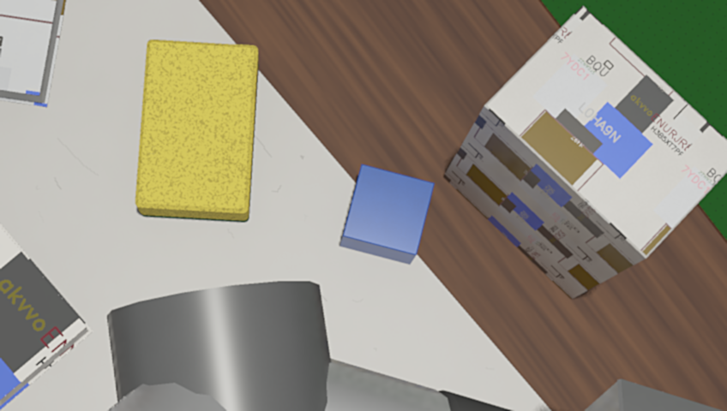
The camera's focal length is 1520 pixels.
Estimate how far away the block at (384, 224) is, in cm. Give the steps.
Physical size ≈ 4.5 cm
Edges: (376, 255), (398, 174)
Size in pixels = √((398 − 376)² + (255 − 174)²) = 84 px
Depth = focal length × physical size ÷ size in pixels = 1520 × 4.5 ÷ 84 = 81.4 cm
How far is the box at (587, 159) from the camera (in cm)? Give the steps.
Physical size ≈ 9.5 cm
Edges: (506, 83), (666, 235)
Size in pixels = √((666 − 506)² + (235 − 83)²) = 221 px
Depth = focal length × physical size ÷ size in pixels = 1520 × 9.5 ÷ 221 = 65.3 cm
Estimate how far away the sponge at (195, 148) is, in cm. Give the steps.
Physical size ≈ 9.2 cm
Edges: (191, 219), (202, 42)
Size in pixels = √((202 − 191)² + (219 − 42)²) = 177 px
Depth = focal length × physical size ÷ size in pixels = 1520 × 9.2 ÷ 177 = 79.0 cm
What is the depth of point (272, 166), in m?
0.816
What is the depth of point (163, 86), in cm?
78.6
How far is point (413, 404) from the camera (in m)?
0.512
